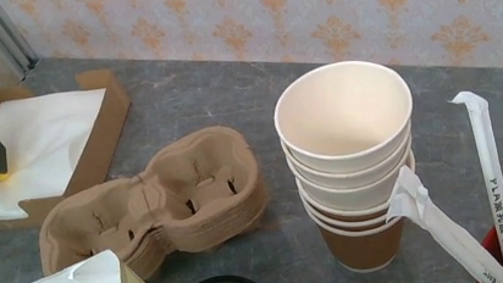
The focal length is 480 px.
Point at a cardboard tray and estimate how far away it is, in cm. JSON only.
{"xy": [103, 138], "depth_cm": 60.2}
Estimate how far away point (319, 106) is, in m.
0.339
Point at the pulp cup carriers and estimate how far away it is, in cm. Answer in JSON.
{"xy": [171, 199], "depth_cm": 44.6}
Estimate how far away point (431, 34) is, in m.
0.541
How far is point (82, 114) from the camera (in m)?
0.608
